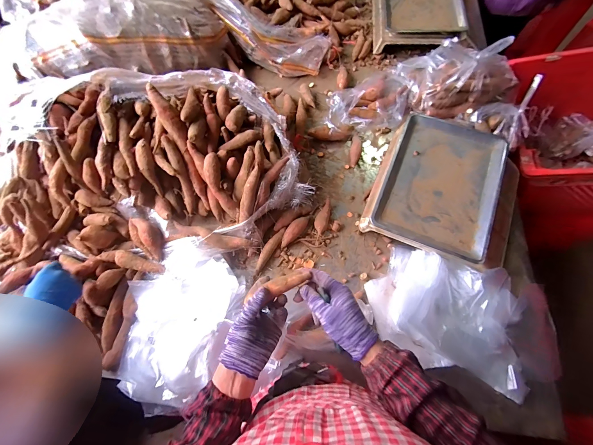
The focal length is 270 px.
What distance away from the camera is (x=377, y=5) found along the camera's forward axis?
899 mm

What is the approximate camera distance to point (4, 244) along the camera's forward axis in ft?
2.282

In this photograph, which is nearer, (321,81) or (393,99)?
(393,99)

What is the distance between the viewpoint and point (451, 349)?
0.541 metres

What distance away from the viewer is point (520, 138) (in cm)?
67.3

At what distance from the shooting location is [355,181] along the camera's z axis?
0.743 m

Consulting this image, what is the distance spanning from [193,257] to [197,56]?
0.588m

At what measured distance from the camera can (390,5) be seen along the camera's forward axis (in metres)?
0.833

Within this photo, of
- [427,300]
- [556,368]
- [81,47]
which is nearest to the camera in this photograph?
[427,300]

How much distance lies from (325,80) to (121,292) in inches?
33.42

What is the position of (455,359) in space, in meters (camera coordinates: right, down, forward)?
(0.323, 0.277, 0.539)

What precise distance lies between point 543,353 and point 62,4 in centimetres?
142.5

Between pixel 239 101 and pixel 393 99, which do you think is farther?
pixel 393 99

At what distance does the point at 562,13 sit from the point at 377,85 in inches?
58.58

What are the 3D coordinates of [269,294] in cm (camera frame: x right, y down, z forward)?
(-4.1, 11.0, 40.4)

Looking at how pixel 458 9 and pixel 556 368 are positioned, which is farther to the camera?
pixel 458 9

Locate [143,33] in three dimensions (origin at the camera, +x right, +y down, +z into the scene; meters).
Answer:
(-0.407, -0.503, 0.710)

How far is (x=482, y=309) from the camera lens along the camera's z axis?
552 mm

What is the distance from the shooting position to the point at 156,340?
1.788 feet

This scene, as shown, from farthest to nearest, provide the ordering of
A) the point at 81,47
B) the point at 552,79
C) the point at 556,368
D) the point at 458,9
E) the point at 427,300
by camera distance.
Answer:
1. the point at 552,79
2. the point at 458,9
3. the point at 81,47
4. the point at 556,368
5. the point at 427,300

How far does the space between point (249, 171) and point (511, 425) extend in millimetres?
762

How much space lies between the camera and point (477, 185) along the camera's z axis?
0.607m

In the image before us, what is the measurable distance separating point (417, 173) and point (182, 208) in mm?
589
